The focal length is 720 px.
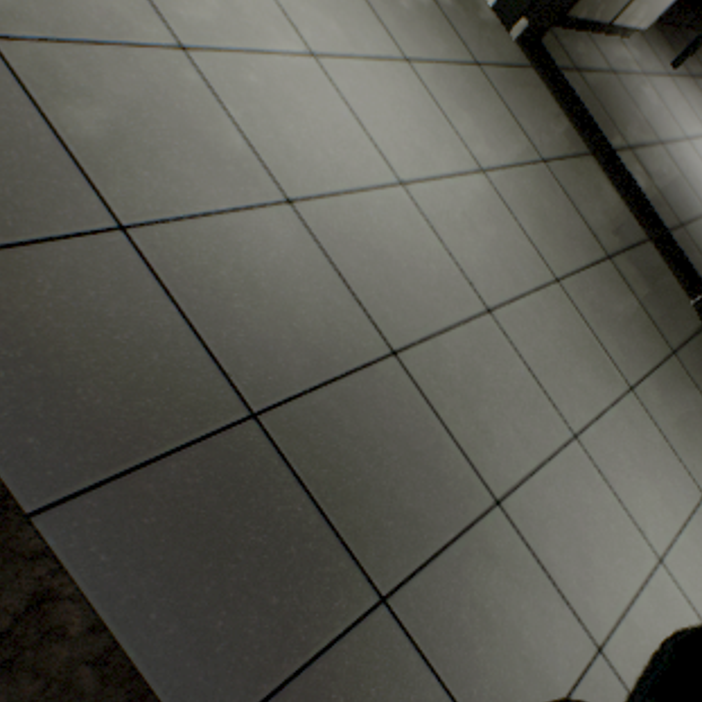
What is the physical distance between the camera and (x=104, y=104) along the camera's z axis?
1.95 metres

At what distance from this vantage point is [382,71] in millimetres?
2772

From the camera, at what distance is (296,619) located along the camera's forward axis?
1451 mm

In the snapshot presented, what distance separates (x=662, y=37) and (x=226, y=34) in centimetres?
424

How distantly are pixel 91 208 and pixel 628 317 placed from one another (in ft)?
6.69

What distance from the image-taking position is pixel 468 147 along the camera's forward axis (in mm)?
2845

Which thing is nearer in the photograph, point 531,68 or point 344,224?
point 344,224

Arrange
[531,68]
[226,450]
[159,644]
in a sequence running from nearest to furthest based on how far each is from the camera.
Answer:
[159,644] < [226,450] < [531,68]

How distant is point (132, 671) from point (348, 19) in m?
2.35

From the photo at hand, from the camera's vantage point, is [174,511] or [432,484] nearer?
[174,511]

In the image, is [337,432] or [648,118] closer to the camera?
[337,432]

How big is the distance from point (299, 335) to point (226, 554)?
61 cm

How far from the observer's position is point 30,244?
5.36ft

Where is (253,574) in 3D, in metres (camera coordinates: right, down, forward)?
(-0.18, 0.45, 1.46)

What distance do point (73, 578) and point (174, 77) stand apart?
4.50 feet

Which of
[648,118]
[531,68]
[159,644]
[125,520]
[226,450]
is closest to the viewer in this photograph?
[159,644]

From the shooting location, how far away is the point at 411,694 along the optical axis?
1477mm

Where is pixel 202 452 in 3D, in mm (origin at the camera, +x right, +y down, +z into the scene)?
(-291, 220, 1560)

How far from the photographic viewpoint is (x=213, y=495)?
1.52 metres

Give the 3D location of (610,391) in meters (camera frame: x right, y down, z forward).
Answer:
(0.95, 0.15, 2.52)

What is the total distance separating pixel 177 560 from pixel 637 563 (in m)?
1.43

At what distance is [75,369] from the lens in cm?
153

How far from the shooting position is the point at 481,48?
11.1 ft
